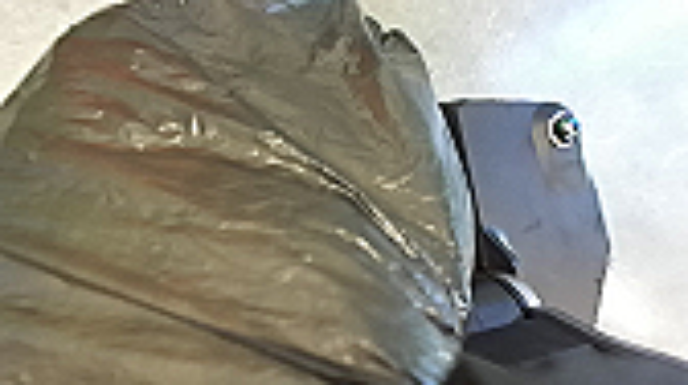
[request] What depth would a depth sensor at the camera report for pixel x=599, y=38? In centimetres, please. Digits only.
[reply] 109.1
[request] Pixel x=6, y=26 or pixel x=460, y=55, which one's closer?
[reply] pixel x=6, y=26
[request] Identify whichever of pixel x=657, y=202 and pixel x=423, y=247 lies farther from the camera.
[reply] pixel x=657, y=202
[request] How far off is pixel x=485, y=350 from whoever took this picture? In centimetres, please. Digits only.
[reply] 29.8
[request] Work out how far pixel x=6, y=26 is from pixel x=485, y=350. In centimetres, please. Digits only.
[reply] 91.4
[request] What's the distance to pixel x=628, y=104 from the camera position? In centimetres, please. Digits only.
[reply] 111.6
